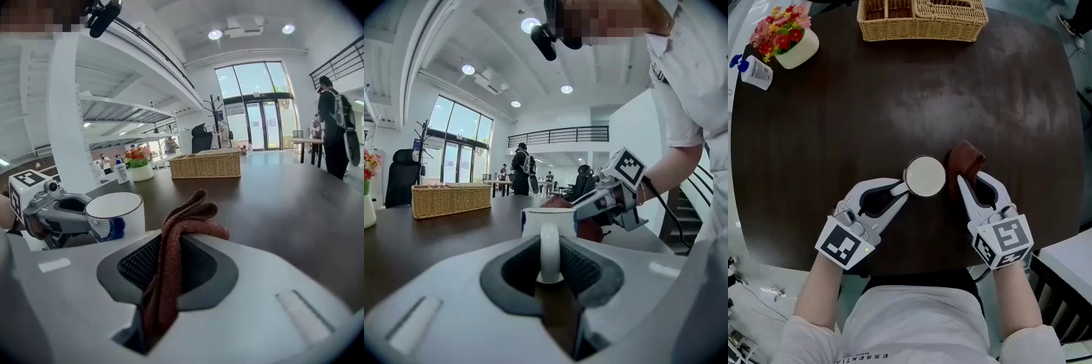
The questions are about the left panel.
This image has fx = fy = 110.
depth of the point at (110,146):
1346 mm
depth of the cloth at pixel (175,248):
87 mm
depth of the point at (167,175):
584 mm
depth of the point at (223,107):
4270 mm
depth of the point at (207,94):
4162 mm
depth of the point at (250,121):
4224 mm
